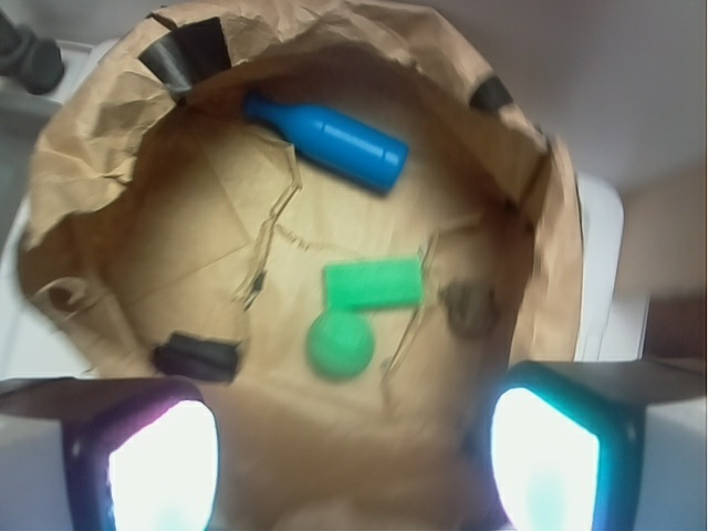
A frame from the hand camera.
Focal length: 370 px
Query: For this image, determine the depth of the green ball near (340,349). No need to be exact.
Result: 20 centimetres
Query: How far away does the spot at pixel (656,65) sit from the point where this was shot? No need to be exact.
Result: 17 centimetres
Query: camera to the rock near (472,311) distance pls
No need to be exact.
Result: 22 centimetres
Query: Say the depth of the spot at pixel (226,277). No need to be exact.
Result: 24 centimetres
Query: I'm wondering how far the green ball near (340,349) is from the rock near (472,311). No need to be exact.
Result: 9 centimetres
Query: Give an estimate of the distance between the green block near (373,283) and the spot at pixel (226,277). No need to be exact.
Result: 10 centimetres
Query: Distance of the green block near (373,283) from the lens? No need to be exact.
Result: 23 centimetres
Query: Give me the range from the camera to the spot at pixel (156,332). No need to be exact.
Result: 23 centimetres
